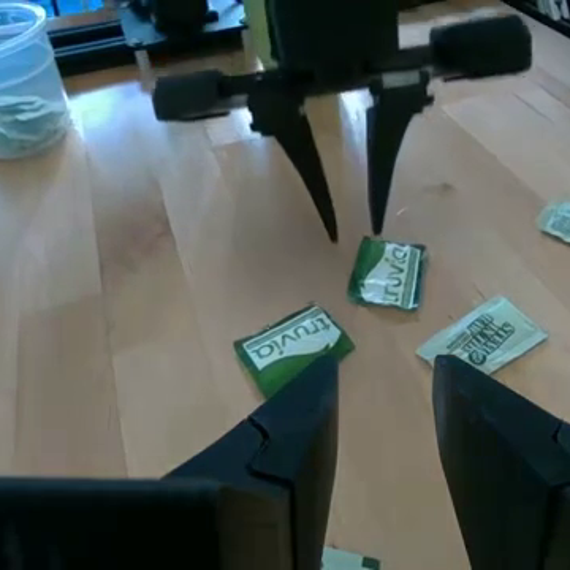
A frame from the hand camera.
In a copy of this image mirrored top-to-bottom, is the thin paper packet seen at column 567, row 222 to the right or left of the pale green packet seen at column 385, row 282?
Right.
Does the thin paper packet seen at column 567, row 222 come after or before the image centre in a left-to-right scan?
After.
